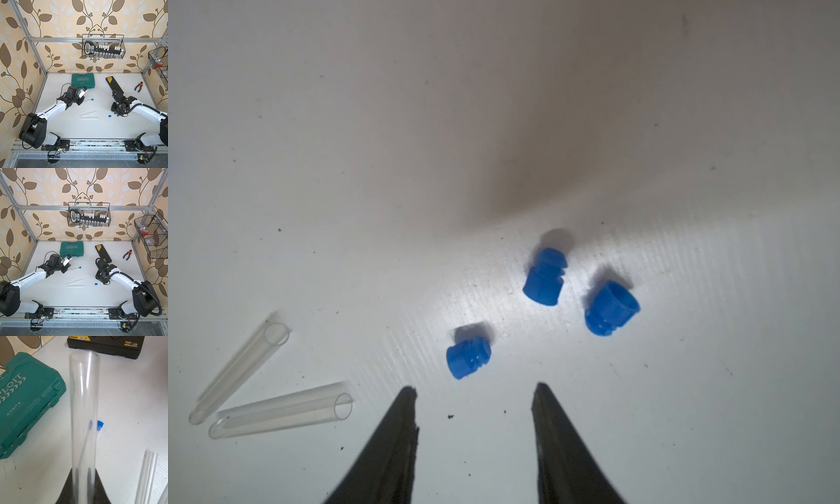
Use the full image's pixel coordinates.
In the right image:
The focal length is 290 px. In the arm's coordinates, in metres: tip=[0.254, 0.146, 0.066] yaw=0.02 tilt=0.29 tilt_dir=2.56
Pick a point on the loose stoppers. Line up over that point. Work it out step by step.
Loose stoppers: pixel (545, 277)
Going straight down, the gripper lands at: (498, 304)
Error right in the picture ≈ 0.022 m
Error up in the picture ≈ 0.023 m
Picture right, in the arm's axes = (cos(yaw), sin(yaw)) = (cos(0.02), sin(0.02)) = (1.000, 0.020)
Picture up, in the arm's axes = (-sin(yaw), cos(yaw)) = (-0.020, 1.000)
Move = error right × picture right + error up × picture up = 0.022 × (1.000, 0.020) + 0.023 × (-0.020, 1.000) = (0.022, 0.023) m
Goal = tip + move = (0.254, 0.146) + (0.022, 0.023) = (0.276, 0.169) m
Distance to move = √(0.022² + 0.023²) = 0.032 m
Lined up before the move (within 0.02 m)? 0.032 ≥ 0.02, so no
